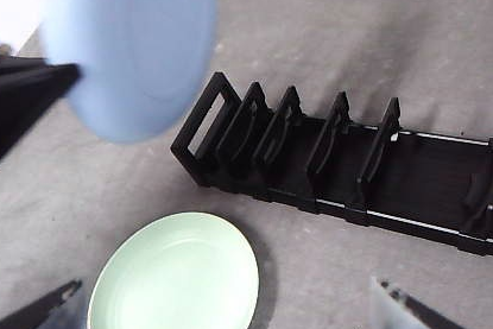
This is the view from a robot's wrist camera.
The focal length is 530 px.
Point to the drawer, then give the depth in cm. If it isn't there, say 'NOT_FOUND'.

NOT_FOUND

